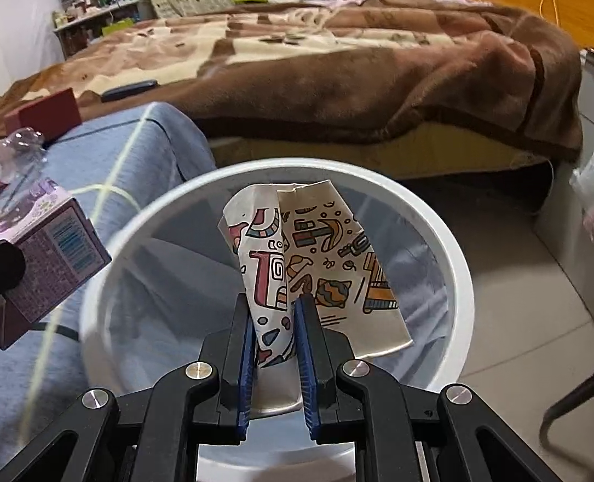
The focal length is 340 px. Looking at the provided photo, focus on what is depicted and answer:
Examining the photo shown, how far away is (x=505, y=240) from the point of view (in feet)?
2.74

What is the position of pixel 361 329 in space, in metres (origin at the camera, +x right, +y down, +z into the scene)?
(0.026, 0.035, 0.132)

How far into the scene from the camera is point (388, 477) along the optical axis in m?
0.05

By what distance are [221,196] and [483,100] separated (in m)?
0.61

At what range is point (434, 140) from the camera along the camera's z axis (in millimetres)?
633

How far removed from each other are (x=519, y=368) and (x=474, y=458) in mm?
734

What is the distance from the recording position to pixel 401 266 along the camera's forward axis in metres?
0.24

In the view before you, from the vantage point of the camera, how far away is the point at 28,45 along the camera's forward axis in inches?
52.84

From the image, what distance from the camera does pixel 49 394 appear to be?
5.58 inches

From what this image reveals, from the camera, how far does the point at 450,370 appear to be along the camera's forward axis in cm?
14.0

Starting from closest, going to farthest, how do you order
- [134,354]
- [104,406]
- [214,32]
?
[104,406], [134,354], [214,32]

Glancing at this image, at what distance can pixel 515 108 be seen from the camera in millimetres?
585

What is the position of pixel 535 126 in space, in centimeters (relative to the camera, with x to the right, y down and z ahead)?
(56.0, -25.2, 60.7)

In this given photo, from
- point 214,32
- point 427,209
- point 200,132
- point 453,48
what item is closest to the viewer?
point 427,209

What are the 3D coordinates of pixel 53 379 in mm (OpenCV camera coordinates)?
(-141, 85, 149)

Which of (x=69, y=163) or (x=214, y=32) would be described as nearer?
(x=69, y=163)

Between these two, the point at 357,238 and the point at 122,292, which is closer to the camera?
the point at 357,238

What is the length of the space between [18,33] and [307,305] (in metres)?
2.37

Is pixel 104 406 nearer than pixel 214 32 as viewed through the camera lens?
Yes

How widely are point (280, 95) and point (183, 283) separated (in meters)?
0.43

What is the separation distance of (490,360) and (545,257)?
1.304ft

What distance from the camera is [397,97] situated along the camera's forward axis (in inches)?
23.12

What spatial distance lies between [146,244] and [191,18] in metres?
1.51
